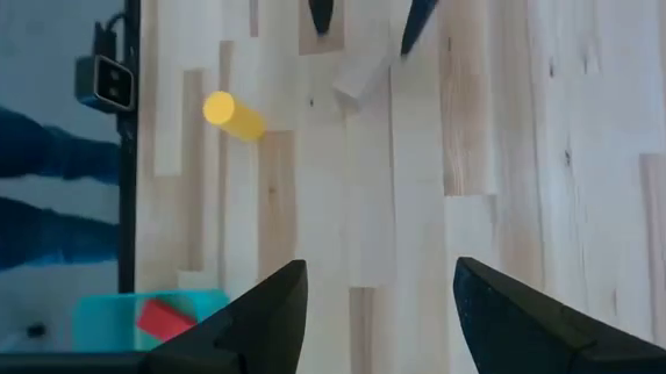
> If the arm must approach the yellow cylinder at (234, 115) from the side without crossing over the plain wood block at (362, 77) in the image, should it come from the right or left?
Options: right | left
left
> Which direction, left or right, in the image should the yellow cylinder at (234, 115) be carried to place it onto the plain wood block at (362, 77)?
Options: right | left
right
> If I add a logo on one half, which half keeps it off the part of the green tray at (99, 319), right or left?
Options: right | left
right
